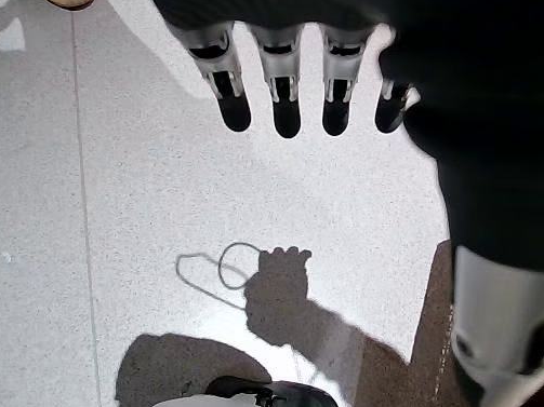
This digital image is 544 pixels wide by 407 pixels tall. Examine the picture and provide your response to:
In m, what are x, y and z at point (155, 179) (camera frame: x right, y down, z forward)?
(-0.192, -0.038, 0.577)

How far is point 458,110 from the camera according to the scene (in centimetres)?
6.0

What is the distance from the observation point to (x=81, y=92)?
0.628 metres

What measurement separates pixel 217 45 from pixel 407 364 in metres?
0.539

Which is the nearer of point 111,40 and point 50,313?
point 50,313

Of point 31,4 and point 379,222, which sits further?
point 31,4

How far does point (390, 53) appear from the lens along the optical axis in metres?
0.067

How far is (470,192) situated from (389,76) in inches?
1.15

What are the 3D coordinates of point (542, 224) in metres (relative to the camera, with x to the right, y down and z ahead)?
(0.051, 0.004, 0.061)

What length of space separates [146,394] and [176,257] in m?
0.193

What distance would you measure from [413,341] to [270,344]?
0.746 feet

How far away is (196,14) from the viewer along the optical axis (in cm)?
9.0

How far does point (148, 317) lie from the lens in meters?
0.500

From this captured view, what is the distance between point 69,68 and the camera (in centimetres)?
64.5

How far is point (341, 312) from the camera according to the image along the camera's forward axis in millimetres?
523

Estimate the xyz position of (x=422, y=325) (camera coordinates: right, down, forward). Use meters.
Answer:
(0.243, 0.198, 0.524)

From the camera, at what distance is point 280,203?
1.899 ft

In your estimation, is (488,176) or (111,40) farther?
(111,40)

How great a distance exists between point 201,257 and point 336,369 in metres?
0.270

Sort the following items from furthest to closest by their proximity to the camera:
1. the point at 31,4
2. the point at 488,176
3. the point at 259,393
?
1. the point at 31,4
2. the point at 259,393
3. the point at 488,176

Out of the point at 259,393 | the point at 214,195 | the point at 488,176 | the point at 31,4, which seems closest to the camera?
the point at 488,176

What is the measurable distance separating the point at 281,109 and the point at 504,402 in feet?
0.501

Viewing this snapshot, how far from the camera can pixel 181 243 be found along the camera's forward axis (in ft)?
1.781
